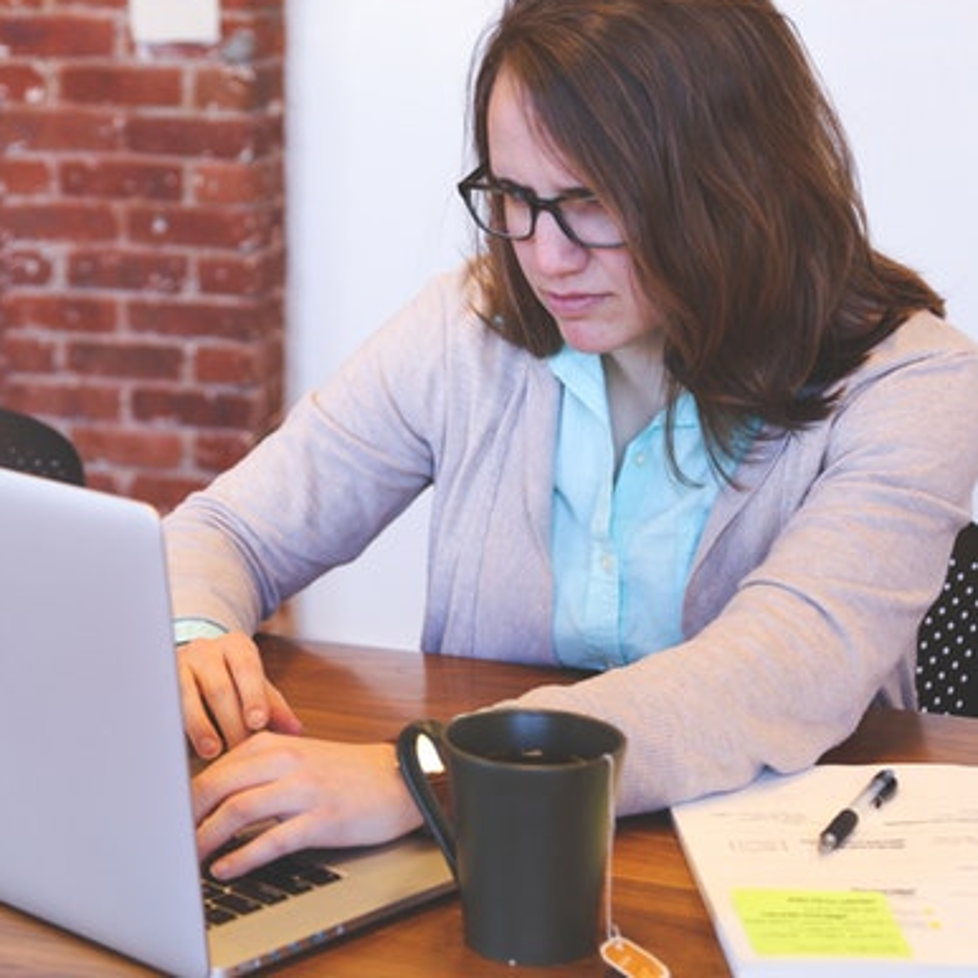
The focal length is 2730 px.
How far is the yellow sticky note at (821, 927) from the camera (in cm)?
159.1
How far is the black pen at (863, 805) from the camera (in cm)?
175.0
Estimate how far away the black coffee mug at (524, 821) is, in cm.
156.7
